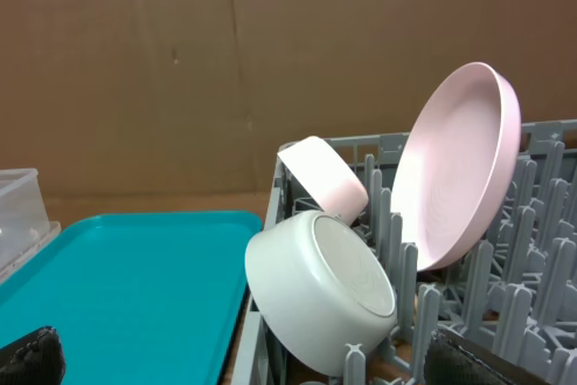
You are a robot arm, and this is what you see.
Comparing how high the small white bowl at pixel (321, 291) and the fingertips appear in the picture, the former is higher.
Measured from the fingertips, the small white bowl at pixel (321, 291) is 5.4 inches away.
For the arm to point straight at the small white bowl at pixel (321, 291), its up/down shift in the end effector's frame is 2.6 inches down.
